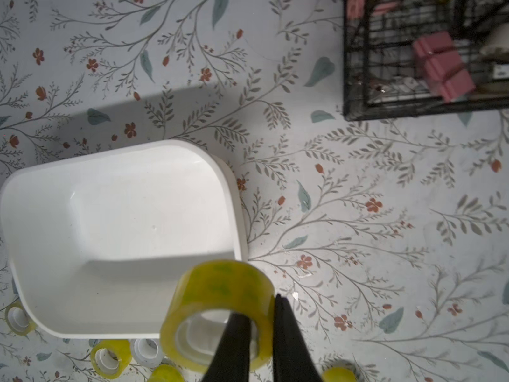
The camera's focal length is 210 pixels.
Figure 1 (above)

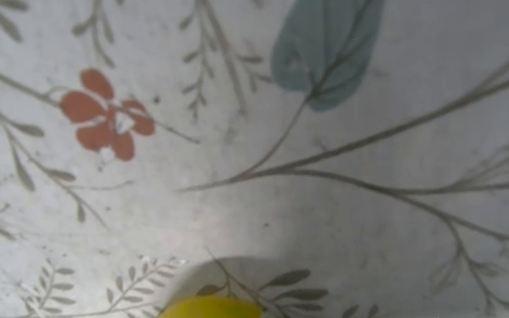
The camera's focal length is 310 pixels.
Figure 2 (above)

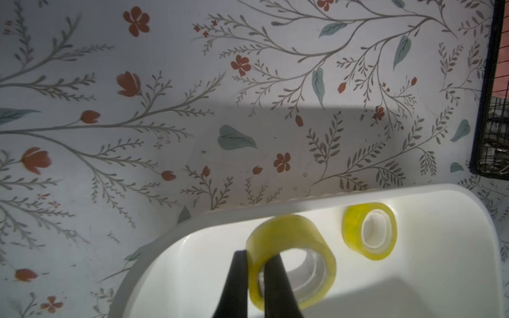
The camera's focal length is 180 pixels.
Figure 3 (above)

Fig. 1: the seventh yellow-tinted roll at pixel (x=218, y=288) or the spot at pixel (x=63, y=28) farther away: spot at pixel (x=63, y=28)
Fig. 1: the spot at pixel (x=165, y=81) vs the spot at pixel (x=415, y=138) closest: spot at pixel (x=415, y=138)
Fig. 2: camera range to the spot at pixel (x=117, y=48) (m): 0.065
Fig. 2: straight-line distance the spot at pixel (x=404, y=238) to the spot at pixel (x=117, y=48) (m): 0.072
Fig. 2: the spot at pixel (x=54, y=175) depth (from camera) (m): 0.079
